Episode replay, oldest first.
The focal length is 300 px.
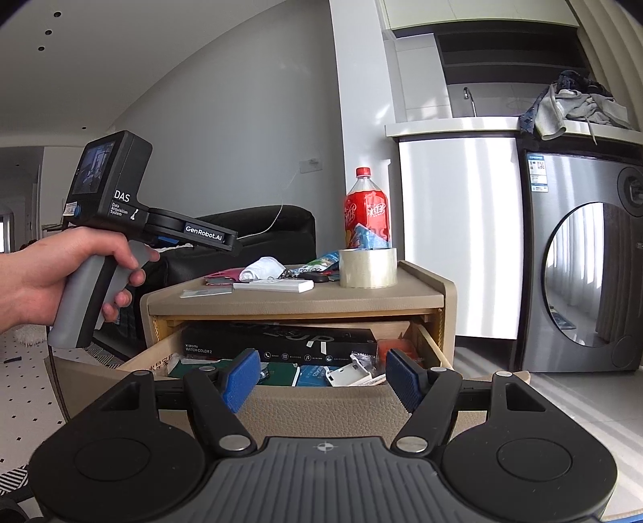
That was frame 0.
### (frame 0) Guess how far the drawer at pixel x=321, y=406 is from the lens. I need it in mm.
158mm

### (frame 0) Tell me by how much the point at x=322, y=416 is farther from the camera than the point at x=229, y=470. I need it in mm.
113mm

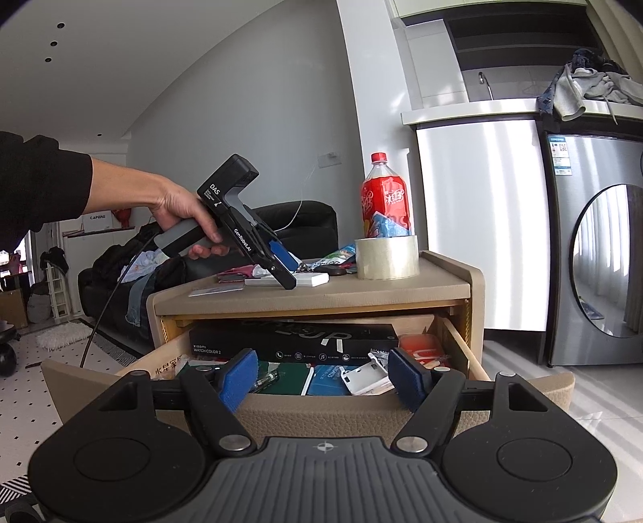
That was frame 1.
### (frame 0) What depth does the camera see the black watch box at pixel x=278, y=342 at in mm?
392mm

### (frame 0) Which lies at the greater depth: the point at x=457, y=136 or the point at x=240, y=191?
the point at x=240, y=191

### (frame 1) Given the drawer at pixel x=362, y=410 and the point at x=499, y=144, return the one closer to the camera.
the drawer at pixel x=362, y=410

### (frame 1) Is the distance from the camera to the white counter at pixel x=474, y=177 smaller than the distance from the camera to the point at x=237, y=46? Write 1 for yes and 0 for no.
1

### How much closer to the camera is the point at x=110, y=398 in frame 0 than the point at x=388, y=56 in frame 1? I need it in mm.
966mm

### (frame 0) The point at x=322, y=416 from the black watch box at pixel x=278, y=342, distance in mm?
241mm

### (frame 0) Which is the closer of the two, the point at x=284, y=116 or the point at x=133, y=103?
the point at x=284, y=116

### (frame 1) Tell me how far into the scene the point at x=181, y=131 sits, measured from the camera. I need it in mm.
2648mm

